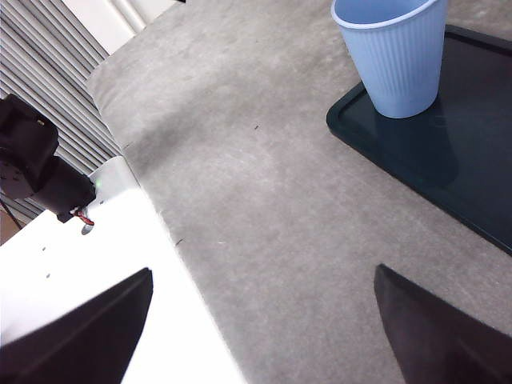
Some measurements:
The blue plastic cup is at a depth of 261 mm.
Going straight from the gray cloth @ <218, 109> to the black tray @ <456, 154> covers 293 mm.
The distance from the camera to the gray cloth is 473 mm.
